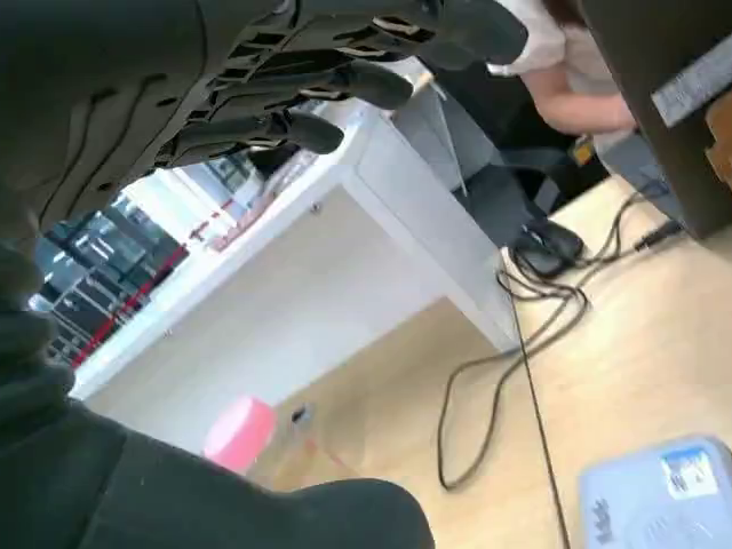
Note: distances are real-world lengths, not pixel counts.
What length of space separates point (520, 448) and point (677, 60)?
28.7 cm

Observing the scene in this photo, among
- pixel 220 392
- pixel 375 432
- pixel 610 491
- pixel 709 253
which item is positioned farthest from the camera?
pixel 220 392

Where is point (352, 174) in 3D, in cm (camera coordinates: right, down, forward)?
(-1.0, -8.1, 39.9)

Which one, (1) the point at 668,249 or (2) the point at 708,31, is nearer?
(2) the point at 708,31

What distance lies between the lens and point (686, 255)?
38.5 cm

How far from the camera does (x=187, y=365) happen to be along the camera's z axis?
2.412 ft

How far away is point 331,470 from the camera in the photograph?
454mm

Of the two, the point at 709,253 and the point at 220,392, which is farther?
the point at 220,392

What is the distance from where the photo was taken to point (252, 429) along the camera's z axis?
0.427 meters

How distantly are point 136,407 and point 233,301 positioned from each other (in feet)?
0.902

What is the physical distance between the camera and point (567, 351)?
405 mm

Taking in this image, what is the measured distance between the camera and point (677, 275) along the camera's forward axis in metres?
0.378

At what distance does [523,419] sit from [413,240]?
17.2 centimetres

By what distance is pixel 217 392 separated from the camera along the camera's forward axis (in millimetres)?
758

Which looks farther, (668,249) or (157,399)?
(157,399)

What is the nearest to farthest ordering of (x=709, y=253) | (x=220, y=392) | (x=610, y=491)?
(x=610, y=491) < (x=709, y=253) < (x=220, y=392)

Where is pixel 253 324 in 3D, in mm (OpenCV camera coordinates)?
(-154, 69, 689)

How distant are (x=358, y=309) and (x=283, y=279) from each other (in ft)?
0.350

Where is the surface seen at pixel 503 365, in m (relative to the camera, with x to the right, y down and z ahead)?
(0.129, 0.085, 0.451)

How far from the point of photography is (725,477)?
230 mm

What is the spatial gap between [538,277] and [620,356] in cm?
14.6

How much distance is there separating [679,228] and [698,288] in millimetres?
70

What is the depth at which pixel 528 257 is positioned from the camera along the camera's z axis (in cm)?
50.6
